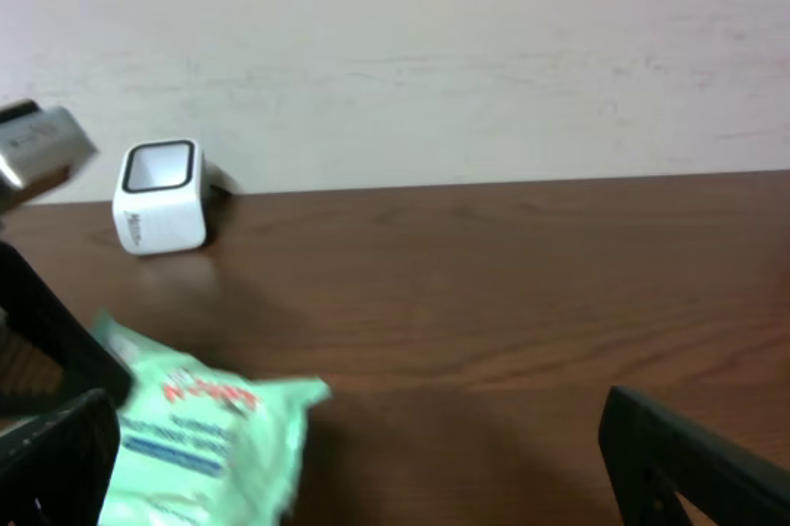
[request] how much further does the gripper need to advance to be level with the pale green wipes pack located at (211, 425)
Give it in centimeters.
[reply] Around 8.2 centimeters to go.
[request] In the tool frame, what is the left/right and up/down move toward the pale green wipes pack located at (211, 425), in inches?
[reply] Move the gripper 2.4 inches left and 3.0 inches down.
